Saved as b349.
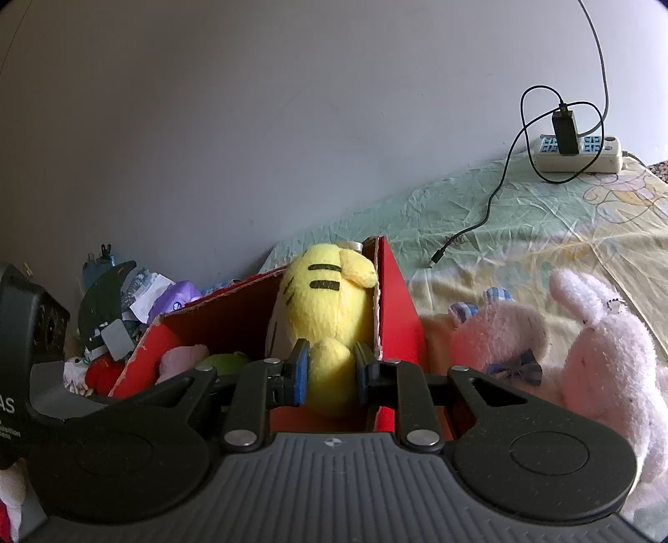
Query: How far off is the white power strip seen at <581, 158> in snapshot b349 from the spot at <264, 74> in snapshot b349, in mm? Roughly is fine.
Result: 581
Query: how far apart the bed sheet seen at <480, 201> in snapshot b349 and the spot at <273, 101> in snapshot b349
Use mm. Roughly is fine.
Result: 424
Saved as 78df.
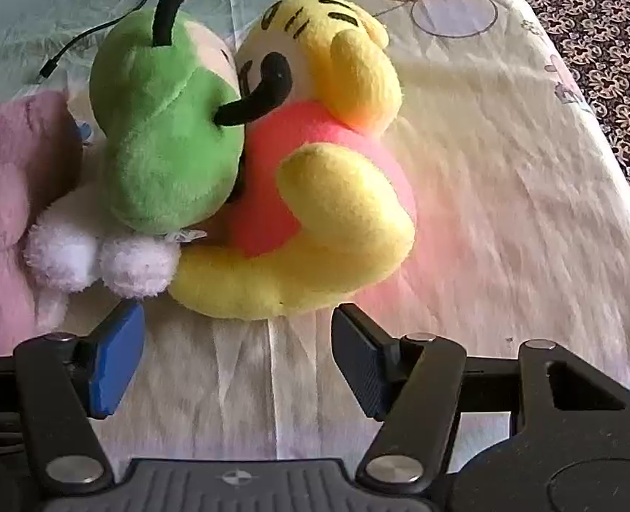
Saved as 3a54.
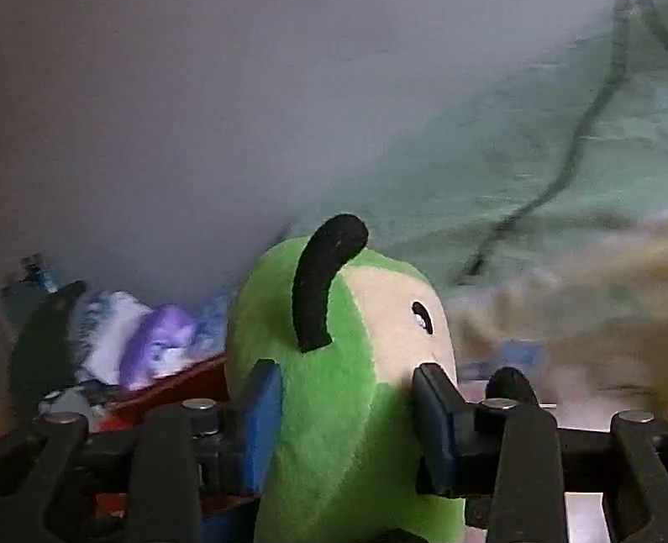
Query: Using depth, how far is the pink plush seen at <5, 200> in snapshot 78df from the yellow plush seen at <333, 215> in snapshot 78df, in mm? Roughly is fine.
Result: 137
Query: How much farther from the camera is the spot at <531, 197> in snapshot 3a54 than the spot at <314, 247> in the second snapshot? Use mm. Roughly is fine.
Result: 270
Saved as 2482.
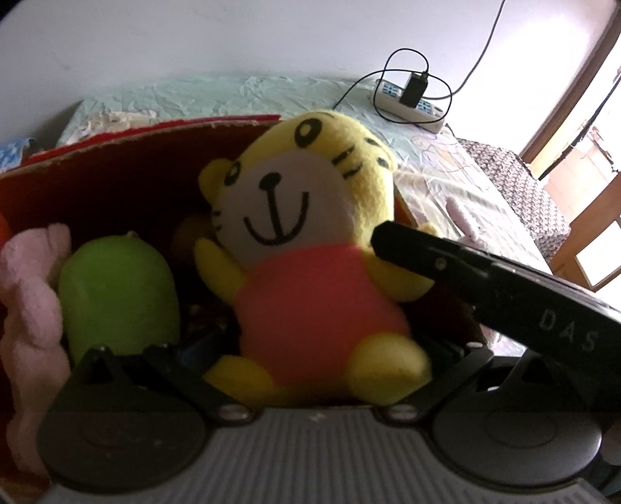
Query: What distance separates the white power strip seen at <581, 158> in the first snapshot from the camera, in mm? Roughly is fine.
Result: 352
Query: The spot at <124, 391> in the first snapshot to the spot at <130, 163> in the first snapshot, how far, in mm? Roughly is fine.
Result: 642
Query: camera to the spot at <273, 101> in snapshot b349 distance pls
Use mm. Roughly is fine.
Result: 540
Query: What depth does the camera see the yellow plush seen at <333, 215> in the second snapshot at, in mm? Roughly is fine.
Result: 198
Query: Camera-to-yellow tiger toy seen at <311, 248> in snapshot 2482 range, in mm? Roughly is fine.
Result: 131
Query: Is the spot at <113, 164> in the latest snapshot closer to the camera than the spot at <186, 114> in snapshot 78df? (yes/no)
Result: Yes
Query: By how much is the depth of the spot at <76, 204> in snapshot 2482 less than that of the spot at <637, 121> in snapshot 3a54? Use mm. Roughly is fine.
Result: 290
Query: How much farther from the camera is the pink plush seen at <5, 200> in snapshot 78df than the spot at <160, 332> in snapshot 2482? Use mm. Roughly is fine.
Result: 75
